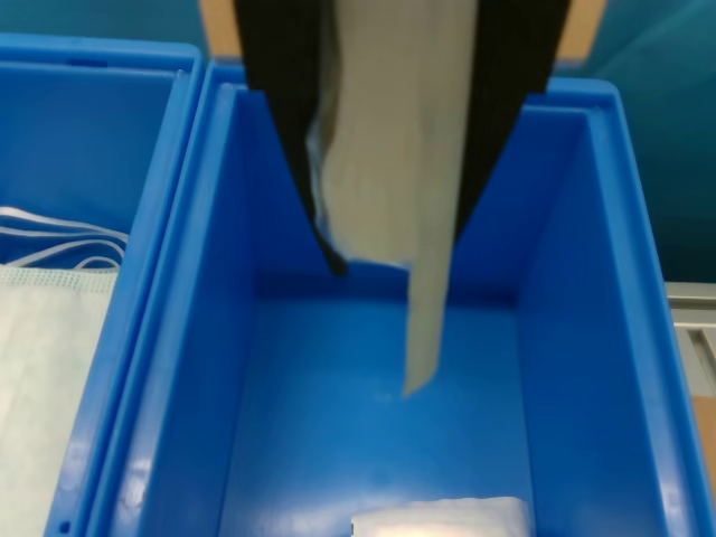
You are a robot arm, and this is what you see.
> Range to the surface at 134,270? Use a full sentence.
Seen from the camera, the surface at 134,270 lies at a depth of 20.9 cm.
> Locate a glossy blue plastic bin with one point.
583,336
